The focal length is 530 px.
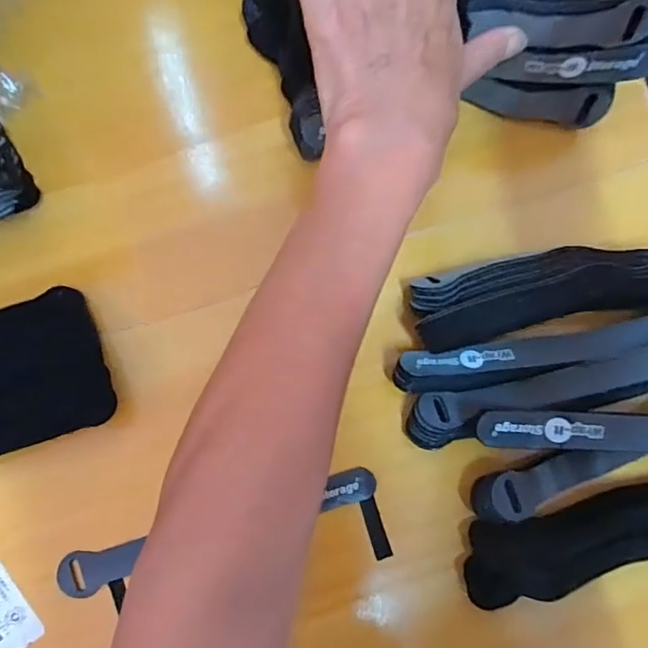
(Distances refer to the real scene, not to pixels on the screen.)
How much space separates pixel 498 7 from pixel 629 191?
0.456 feet

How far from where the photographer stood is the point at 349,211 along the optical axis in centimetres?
22.9

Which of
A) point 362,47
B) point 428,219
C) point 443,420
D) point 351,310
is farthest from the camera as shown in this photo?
point 428,219

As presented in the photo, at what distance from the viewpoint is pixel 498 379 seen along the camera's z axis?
0.319 metres

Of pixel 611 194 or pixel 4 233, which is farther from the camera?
pixel 611 194

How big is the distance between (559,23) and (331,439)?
0.254m

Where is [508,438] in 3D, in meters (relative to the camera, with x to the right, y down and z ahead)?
(0.098, 0.066, 0.291)

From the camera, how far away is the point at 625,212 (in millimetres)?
370

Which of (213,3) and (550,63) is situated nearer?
(550,63)

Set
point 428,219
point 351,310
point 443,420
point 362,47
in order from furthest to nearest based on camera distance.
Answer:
point 428,219, point 443,420, point 362,47, point 351,310

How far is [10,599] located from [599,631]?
1.191 feet

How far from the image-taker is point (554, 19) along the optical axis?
32.0cm

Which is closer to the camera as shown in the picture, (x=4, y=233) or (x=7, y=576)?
(x=7, y=576)

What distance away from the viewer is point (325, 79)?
10.87 inches

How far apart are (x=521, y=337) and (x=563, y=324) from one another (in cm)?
2.5

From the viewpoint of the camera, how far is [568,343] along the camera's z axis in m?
0.330

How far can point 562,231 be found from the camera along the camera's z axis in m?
0.363

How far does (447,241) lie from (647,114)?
0.147 m

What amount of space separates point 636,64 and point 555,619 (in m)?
0.320

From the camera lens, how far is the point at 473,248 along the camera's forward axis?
357 mm

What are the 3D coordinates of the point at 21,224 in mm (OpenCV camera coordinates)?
(-198, -61, 335)

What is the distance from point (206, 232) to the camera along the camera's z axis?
0.351m

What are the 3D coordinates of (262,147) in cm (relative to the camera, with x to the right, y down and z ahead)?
(-4.3, -10.8, 36.2)
